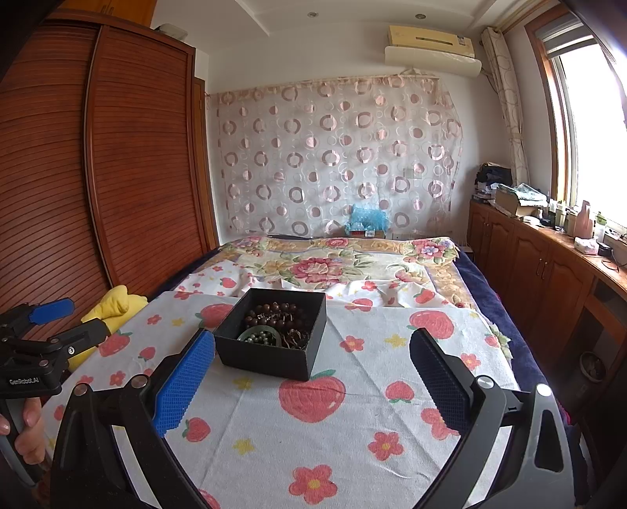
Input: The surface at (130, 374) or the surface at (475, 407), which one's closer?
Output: The surface at (475, 407)
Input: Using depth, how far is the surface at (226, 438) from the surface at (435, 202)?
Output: 2.21 meters
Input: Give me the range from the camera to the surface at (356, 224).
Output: 2.11 meters
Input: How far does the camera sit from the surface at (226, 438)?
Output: 0.20 meters
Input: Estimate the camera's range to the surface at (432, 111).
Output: 1.60 meters
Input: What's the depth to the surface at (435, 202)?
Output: 1.91 meters
